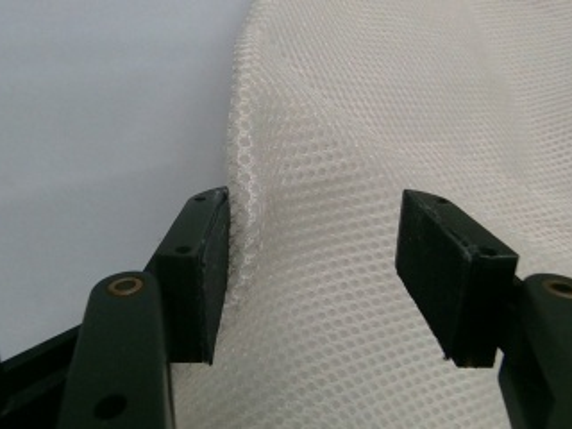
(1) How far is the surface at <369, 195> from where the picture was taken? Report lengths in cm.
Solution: 15.8cm
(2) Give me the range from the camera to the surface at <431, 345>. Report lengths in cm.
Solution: 15.2cm
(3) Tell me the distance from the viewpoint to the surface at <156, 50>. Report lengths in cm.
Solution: 17.7cm
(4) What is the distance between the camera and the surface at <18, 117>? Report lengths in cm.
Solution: 14.6cm
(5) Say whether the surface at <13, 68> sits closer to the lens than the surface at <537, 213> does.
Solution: yes
